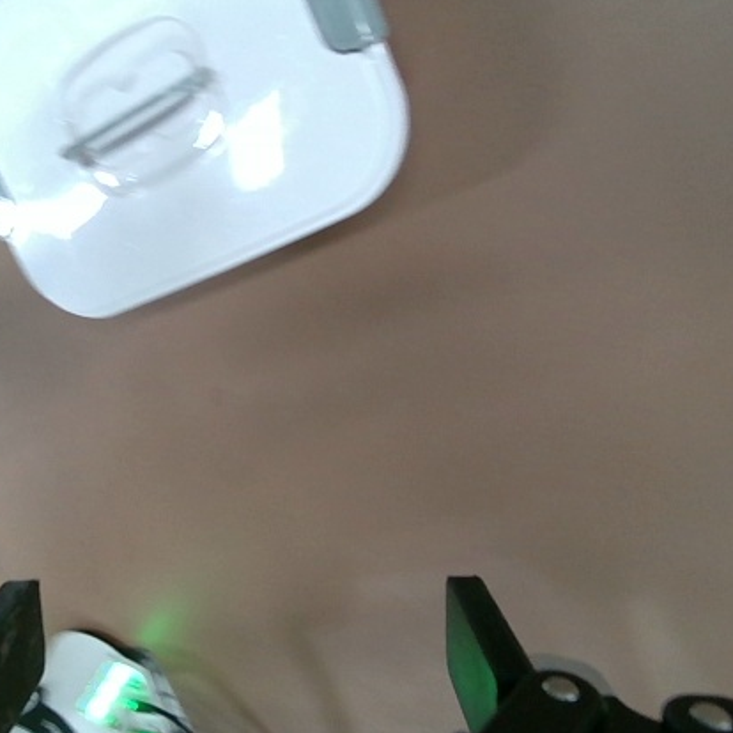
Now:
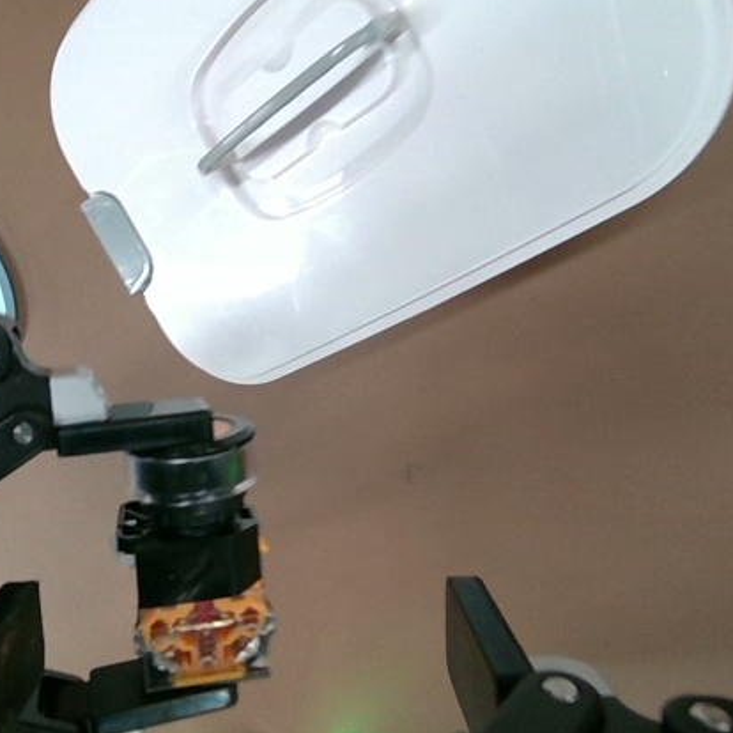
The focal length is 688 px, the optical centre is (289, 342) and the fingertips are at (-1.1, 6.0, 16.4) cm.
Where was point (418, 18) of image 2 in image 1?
[220, 75]
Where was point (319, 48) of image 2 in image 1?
[154, 83]
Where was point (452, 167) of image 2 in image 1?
[237, 177]
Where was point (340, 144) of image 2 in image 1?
[166, 151]
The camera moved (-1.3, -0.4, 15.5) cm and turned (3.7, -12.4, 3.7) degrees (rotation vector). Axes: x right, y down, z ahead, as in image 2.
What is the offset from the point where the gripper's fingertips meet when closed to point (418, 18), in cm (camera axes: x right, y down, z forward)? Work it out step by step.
Match in image 1: (220, 75)
Lens distortion: small
Corrected for the turn = (220, 75) rotated by (-3.7, 12.4, -3.7) degrees = (354, 125)
Parallax in y = 125 - 18 = 107 px
Pixels from centre = 125 - 342 = -217 px
Depth = (focal length × move down - pixels from centre × move ahead) / parallax = (688 × (-0.4) - (-217) × 15.5) / 107 = (-275.2 - (-3363.5)) / 107 = 3088.3 / 107 = 28.9 cm
Right of the camera ≈ 5.5 cm
Down from the camera ≈ -13.7 cm
From the fingertips = (right, down, depth) - fingertips = (5.5, -13.7, 28.9) - (-1.1, 6.0, 16.4) = (6.6, -19.7, 12.5) cm
Is that point where the fingertips would close? no
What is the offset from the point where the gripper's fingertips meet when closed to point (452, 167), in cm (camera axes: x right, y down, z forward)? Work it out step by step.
Match in image 1: (237, 177)
Lens distortion: small
Corrected for the turn = (237, 177) rotated by (-3.7, 12.4, -3.7) degrees = (377, 222)
Parallax in x = 377 - 452 = -75 px
Pixels from centre = 377 - 289 = 88 px
Depth = (focal length × move right - pixels from centre × move ahead) / parallax = (688 × (-1.3) - 88 × 15.5) / (-75) = (-894.4 - 1364) / (-75) = -2258.4 / (-75) = 30.1 cm
Right of the camera = (x - centre x) × depth / focal length = (452 - 289) × 30.1 / 688 = 7.1 cm
Down from the camera = (y - centre y) × depth / focal length = (167 - 342) × 30.1 / 688 = -7.7 cm
From the fingertips = (right, down, depth) - fingertips = (7.1, -7.7, 30.1) - (-1.1, 6.0, 16.4) = (8.2, -13.7, 13.7) cm
Is that point where the fingertips would close? no
